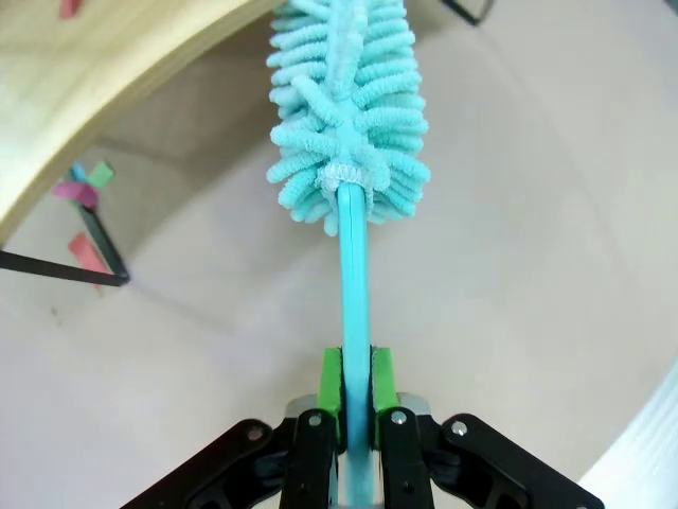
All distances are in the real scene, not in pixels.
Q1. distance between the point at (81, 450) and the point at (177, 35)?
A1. 0.338 metres

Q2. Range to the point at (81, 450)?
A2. 0.258 metres

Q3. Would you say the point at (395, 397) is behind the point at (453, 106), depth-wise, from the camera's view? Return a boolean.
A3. false

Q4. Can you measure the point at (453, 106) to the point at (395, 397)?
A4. 0.270 metres

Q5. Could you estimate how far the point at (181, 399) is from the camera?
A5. 0.269 metres

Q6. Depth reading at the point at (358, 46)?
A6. 0.121 metres

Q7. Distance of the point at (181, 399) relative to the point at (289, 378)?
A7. 0.089 metres

